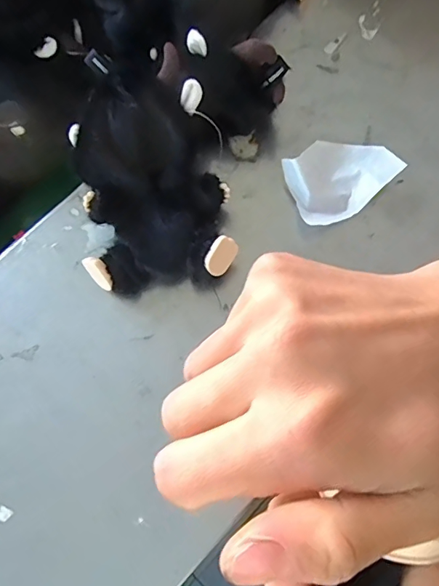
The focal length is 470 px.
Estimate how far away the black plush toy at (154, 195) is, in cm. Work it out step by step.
Edges: (128, 68), (128, 296)
Actual span ≈ 15.3 cm
Span in pixels = 296 - 68 = 228 px
Depth = focal length × actual span / span in pixels = 470 × 15.3 / 228 = 31.5 cm
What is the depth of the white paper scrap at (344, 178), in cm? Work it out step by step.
Edges: (281, 165), (407, 165)
Actual span ≈ 8.9 cm
Span in pixels = 407 - 281 = 126 px
Depth = focal length × actual span / span in pixels = 470 × 8.9 / 126 = 33.2 cm
